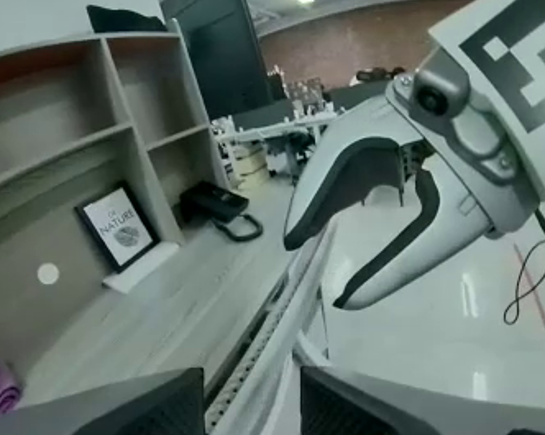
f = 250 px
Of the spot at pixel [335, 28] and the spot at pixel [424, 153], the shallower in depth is the spot at pixel [424, 153].
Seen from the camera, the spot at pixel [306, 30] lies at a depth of 180.2 in.
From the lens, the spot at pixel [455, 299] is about 42.2 in away.
